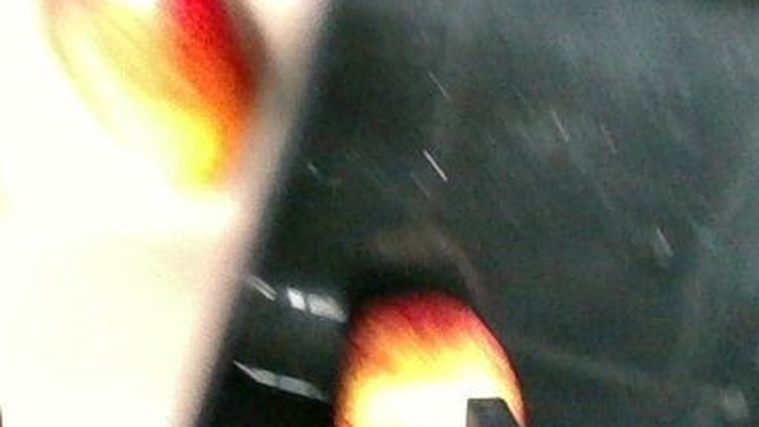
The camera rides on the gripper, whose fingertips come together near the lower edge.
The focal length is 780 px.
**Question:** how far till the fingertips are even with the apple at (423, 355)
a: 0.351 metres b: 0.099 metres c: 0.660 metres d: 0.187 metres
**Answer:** b

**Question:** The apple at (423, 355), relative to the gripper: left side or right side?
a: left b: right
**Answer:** b

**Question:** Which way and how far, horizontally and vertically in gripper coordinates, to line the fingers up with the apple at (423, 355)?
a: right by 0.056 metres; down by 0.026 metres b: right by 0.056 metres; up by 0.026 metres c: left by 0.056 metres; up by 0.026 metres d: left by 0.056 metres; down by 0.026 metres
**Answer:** a

